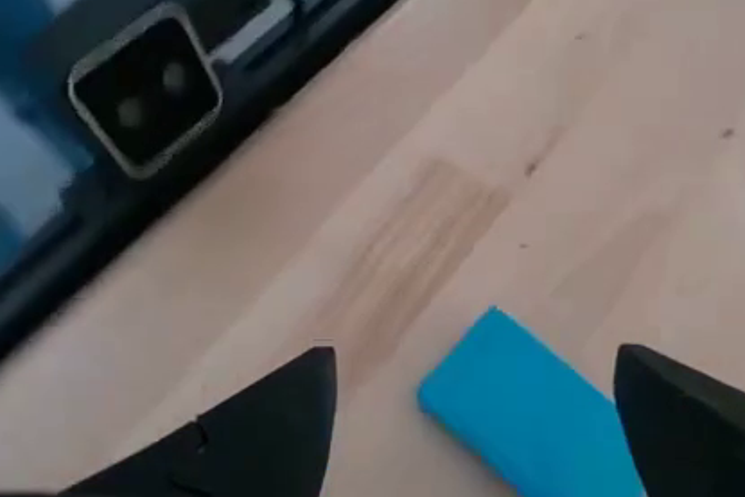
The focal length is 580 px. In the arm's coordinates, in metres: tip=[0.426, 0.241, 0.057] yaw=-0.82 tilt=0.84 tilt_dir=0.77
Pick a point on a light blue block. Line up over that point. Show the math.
Light blue block: pixel (505, 393)
Where the gripper would land: (472, 431)
Gap right in the picture ≈ 0.009 m
Gap up in the picture ≈ 0.010 m
Picture right, in the arm's axes = (cos(yaw), sin(yaw)) = (cos(-0.82), sin(-0.82)) = (0.682, -0.731)
Picture up, in the arm's axes = (-sin(yaw), cos(yaw)) = (0.731, 0.682)
Move = gap right · picture right + gap up · picture up = 0.009 · (0.682, -0.731) + 0.010 · (0.731, 0.682) = (0.013, 0.000) m
Target = tip + move = (0.426, 0.241) + (0.013, 0.000) = (0.439, 0.241) m
Distance to move = √(0.013² + 0.000²) = 0.013 m
Lined up before moving (within 0.02 m)? 0.013 < 0.02, so yes
